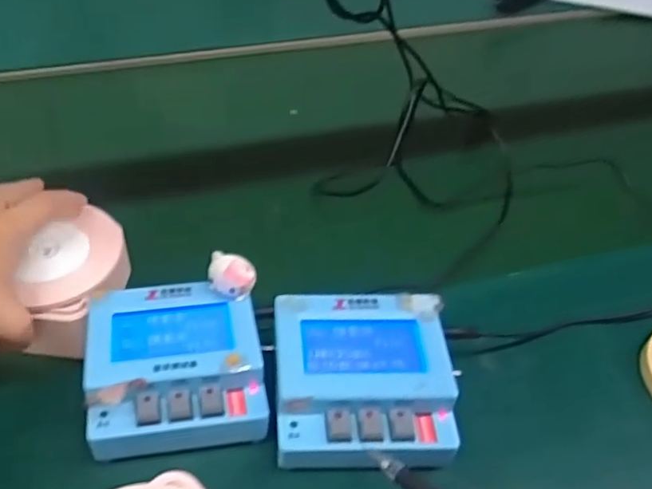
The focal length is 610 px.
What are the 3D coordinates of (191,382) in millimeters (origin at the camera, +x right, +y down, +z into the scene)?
(-77, 80, 337)

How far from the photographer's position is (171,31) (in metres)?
0.95

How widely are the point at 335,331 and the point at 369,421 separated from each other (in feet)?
0.19

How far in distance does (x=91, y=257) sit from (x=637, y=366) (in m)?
0.38

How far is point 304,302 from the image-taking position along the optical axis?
378 mm

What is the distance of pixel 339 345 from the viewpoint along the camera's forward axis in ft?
1.19

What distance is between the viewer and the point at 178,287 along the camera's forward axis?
0.38 m

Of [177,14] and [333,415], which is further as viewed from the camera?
[177,14]

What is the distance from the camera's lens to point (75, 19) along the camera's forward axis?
0.91 metres

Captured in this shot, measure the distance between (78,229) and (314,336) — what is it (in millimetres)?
189

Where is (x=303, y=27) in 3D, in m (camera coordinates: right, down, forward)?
(-0.039, -0.319, 0.945)

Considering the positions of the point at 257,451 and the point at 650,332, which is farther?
the point at 650,332

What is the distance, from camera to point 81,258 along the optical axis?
40.2 cm

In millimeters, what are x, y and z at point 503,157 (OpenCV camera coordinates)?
(159, -77, 588)

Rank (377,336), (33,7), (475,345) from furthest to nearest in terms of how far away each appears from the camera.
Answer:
(33,7) > (475,345) > (377,336)

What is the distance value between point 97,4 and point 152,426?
0.78m

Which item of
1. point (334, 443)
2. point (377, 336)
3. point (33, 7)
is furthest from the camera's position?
point (33, 7)

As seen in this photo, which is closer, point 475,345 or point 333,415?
point 333,415

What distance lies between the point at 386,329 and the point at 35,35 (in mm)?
778

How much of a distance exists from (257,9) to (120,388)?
0.76 meters

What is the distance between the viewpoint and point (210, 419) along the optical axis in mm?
333

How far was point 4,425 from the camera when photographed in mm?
352

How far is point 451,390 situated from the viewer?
1.133 ft
